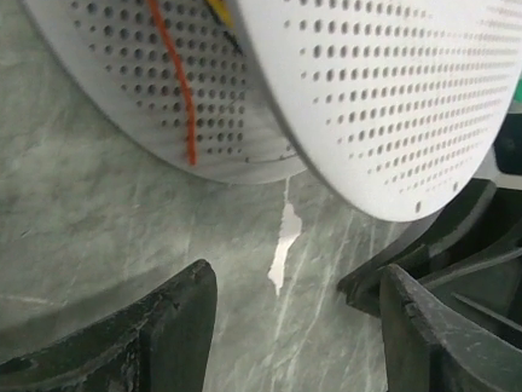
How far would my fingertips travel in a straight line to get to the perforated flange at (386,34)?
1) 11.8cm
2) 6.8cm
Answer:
2)
